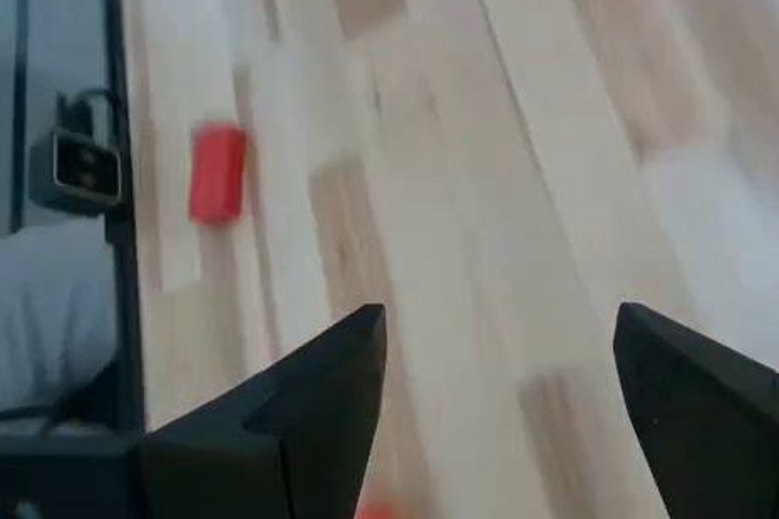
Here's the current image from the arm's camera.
the red block from gripper fingertips:
11.0 inches
